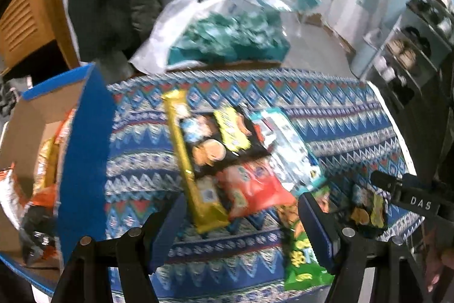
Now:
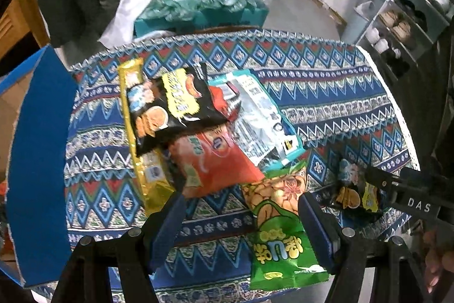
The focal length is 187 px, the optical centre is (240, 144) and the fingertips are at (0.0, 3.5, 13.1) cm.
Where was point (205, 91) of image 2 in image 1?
[252, 129]
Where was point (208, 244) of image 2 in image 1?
[249, 254]
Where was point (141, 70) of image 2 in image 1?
[186, 101]
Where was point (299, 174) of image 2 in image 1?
[324, 197]
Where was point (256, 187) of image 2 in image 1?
[291, 207]
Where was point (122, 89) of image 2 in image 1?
[172, 118]
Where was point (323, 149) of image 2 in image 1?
[339, 177]
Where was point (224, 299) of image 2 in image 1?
[262, 300]
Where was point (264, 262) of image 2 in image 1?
[298, 266]
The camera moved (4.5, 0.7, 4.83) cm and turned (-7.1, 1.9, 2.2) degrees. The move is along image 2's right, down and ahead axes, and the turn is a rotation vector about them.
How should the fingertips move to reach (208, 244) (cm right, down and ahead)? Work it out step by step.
Same point in image 1: (249, 254)
Lens distortion: too large to triangulate
Estimated depth ≈ 18.3 cm
Right of the camera ≈ -3.6 cm
Down from the camera ≈ 10.9 cm
From the fingertips = (right, down, depth) - fingertips = (-3.6, 10.9, 18.3) - (0.0, 3.5, 13.1) = (-3.6, 7.4, 5.2) cm
Between the fingers? no
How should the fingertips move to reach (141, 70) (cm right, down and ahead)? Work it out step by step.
Same point in image 1: (186, 101)
Lens distortion: too large to triangulate
Estimated depth ≈ 23.1 cm
Right of the camera ≈ -14.6 cm
Down from the camera ≈ -11.0 cm
From the fingertips = (right, down, depth) - fingertips = (-14.6, -11.0, 23.1) - (0.0, 3.5, 13.1) = (-14.6, -14.5, 10.0) cm
Between the fingers? no
